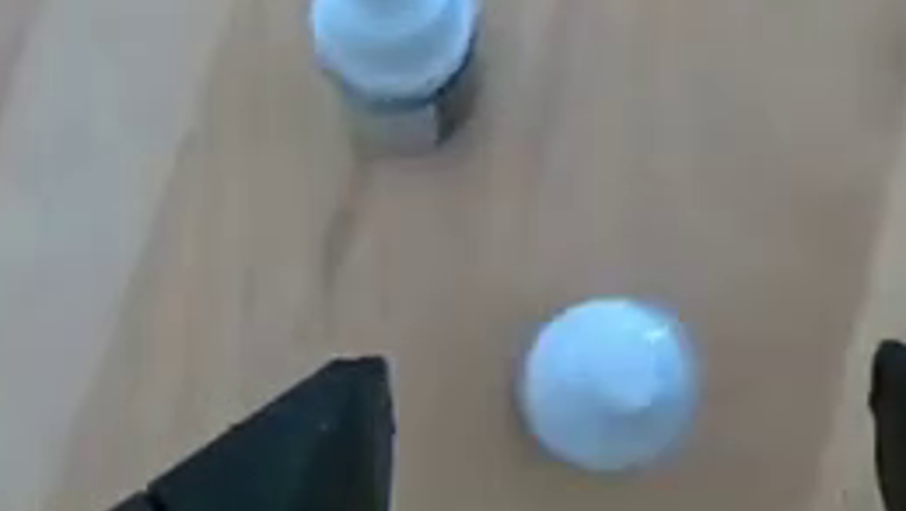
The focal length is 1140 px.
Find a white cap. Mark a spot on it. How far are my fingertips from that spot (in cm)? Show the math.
Where the fingertips would meet: at (624, 380), depth ≈ 11.0 cm
White cap: at (606, 390), depth ≈ 10.8 cm
Ahead = object depth - fingertip depth = 10.8 - 11.0 = -0.2 cm
Right of the fingertips ≈ -0.2 cm
Down from the fingertips ≈ 0.1 cm
Straight-line distance = √(ahead² + right² + down²) = √((-0.2)² + (-0.2)² + 0.1²) = 0.3 cm
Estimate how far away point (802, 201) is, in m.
0.158
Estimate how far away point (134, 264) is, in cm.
15.3
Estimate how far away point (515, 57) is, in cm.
16.0
